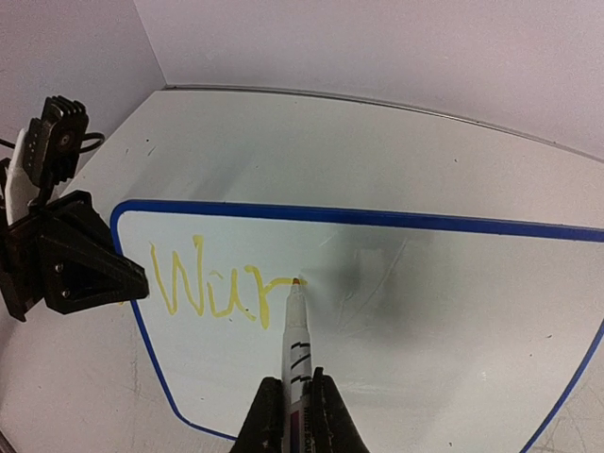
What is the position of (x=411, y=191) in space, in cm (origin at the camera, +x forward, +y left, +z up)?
(39.5, -14.8, 4.6)

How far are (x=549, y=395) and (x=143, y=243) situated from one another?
275mm

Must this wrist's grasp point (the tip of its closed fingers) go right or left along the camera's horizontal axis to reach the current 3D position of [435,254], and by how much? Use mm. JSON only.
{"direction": "right", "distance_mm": 60}

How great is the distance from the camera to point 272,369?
19.0 centimetres

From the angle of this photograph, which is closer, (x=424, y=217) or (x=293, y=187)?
(x=424, y=217)

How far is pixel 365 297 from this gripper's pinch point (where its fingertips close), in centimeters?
7.0

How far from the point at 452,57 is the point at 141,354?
58.6 centimetres

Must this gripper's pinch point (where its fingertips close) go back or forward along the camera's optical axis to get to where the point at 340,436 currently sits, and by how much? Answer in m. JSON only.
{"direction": "back", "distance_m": 0.031}

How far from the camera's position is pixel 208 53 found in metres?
0.59

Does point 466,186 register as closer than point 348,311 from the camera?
No

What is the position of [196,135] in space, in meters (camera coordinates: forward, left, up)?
(0.530, 0.171, 0.158)

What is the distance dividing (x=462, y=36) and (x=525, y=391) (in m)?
0.46

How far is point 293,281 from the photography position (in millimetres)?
161

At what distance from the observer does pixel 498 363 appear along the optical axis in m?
0.15

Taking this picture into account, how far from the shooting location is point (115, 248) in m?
0.18

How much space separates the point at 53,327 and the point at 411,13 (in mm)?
675

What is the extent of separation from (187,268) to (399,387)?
0.467 ft

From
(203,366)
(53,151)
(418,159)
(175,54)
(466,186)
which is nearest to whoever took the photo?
(53,151)

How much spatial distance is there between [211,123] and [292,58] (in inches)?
7.37

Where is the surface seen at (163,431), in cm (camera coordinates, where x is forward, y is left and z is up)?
(26.2, 13.2, -20.5)

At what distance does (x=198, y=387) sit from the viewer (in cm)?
21.8

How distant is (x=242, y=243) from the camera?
16.0cm

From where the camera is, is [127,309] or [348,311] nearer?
[348,311]

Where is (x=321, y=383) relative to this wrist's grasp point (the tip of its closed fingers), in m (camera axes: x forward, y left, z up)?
(-0.008, -0.005, 0.006)

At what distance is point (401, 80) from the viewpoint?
0.49m

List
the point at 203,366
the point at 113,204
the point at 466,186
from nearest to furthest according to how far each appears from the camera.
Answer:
1. the point at 203,366
2. the point at 466,186
3. the point at 113,204

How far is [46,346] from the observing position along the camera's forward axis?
0.33 metres
